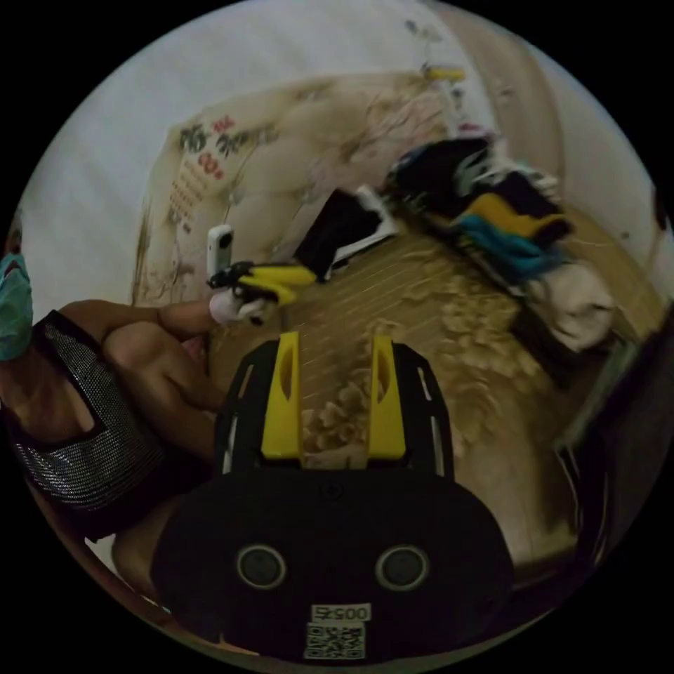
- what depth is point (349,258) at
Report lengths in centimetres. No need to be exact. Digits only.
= 96
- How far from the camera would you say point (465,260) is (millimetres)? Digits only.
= 648
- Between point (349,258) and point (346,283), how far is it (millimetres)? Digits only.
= 161
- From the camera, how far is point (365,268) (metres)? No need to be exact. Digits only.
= 0.90
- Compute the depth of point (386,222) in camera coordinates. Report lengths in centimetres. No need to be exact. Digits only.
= 88
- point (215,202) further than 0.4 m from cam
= Yep
